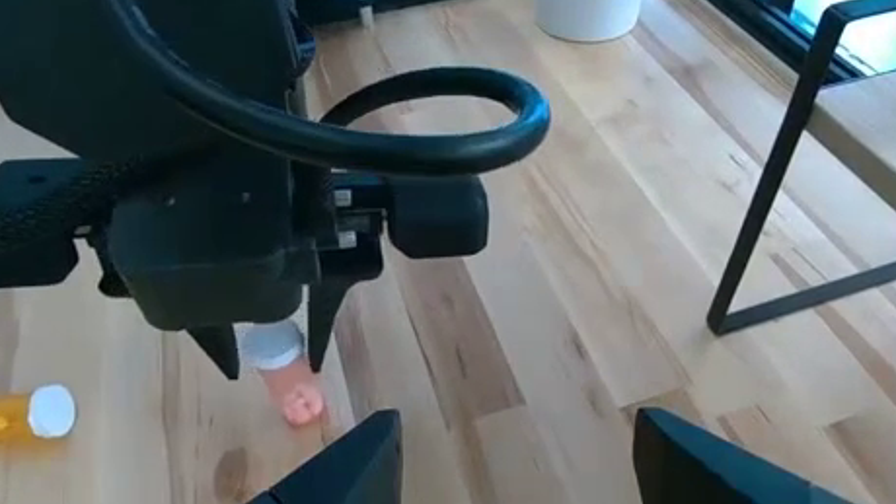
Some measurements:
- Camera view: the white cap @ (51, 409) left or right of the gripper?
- left
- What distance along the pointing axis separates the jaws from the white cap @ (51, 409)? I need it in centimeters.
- about 19 centimeters
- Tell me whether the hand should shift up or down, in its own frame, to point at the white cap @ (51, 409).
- down
